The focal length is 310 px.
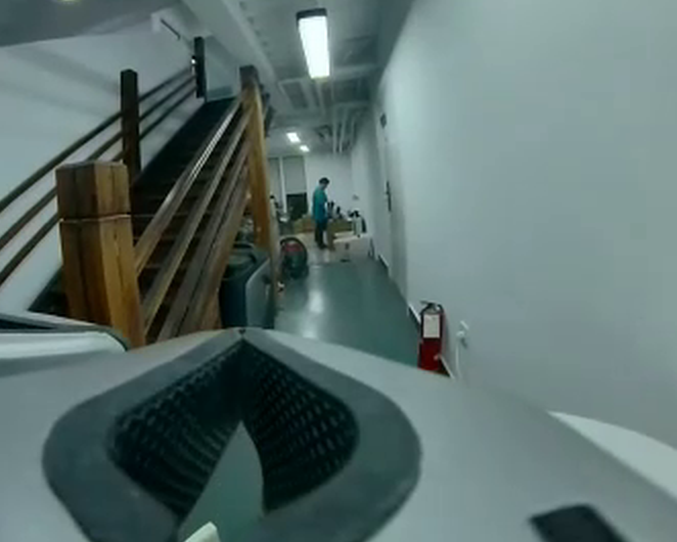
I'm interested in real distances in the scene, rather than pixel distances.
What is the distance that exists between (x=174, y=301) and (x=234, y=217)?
1078 millimetres

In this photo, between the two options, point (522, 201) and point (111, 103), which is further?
point (111, 103)

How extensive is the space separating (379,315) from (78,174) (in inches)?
103.72

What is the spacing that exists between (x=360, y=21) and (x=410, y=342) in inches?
103.85

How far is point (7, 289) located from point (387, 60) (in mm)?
3459

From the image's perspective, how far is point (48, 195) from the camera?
1.60 meters

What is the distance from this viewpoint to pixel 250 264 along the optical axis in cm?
216.2

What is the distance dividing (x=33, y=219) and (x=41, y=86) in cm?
107.6

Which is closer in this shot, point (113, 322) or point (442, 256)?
point (113, 322)

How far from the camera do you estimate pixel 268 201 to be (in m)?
2.71

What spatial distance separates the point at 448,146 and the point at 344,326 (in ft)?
5.76

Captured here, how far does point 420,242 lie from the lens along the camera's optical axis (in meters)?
2.37

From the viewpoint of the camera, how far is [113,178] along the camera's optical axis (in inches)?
27.91

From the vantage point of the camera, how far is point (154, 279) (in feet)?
3.60

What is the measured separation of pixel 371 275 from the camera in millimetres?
4132

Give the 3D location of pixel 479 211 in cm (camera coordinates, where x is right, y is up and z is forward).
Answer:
(59.1, 22.1, 128.6)

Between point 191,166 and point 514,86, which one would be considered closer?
point 514,86

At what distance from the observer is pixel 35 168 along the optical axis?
1.46 m

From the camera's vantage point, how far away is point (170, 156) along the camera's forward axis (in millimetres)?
3118

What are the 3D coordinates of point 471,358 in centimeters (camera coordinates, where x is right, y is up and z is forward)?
(63.2, -42.6, 153.1)

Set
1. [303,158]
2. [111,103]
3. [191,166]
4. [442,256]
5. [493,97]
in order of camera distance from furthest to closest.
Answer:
[303,158] → [111,103] → [442,256] → [191,166] → [493,97]

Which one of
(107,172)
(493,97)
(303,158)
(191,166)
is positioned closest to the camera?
(107,172)

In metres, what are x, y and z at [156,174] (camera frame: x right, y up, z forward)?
(-1.941, 0.979, 2.826)
